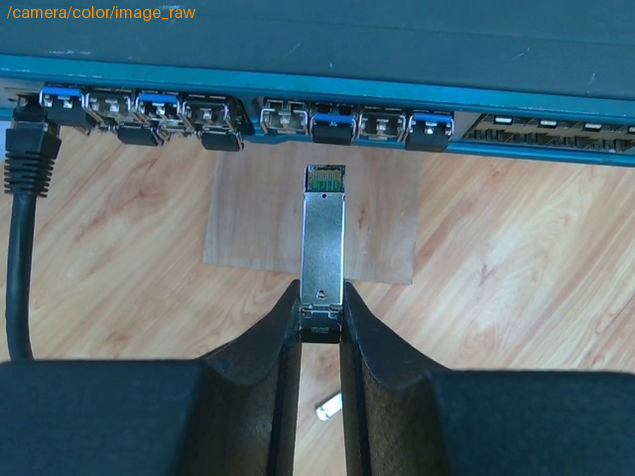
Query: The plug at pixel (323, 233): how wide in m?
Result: 0.014 m
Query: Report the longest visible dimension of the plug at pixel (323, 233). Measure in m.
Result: 0.059 m
